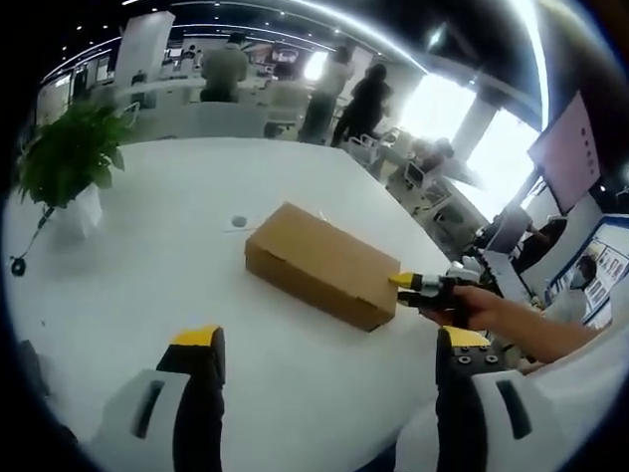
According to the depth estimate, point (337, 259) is 40.1 centimetres from the camera.
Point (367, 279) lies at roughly 38.5 centimetres from the camera.
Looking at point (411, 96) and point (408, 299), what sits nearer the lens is point (408, 299).
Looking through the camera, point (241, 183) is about 63.1 centimetres away.
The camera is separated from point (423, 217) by 239.8 centimetres.
